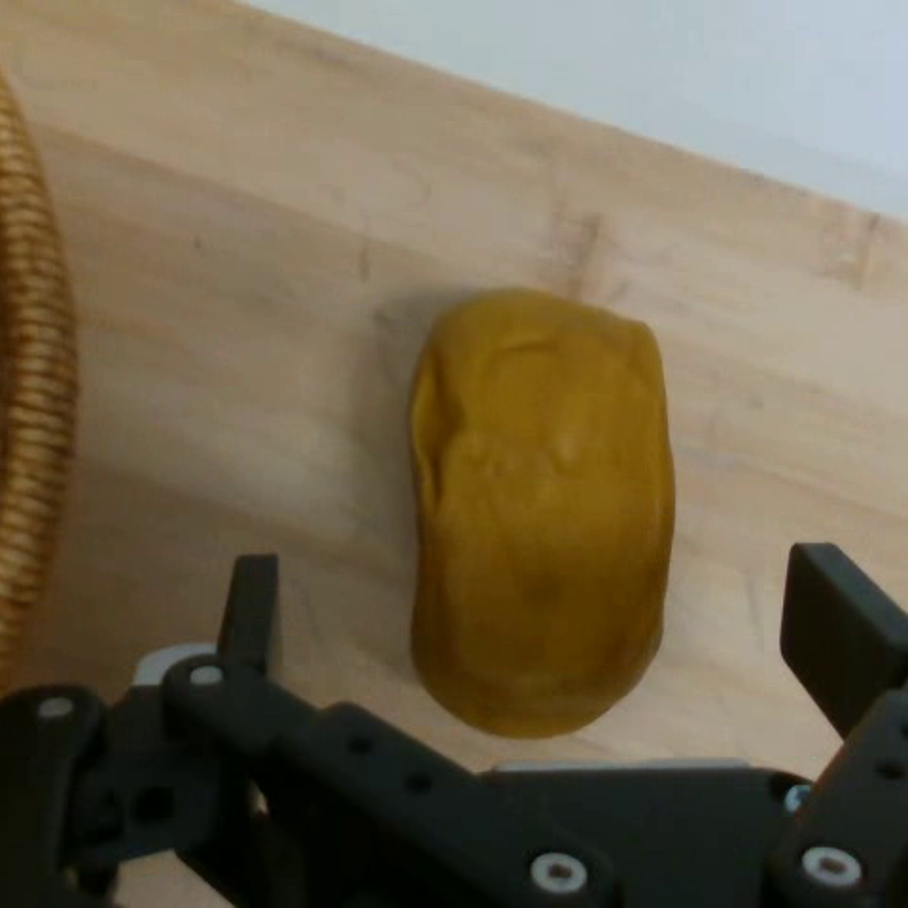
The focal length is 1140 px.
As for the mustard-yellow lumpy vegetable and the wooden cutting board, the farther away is the wooden cutting board.
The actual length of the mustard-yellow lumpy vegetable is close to 9.8 cm.
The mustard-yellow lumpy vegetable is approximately 5.4 cm in width.
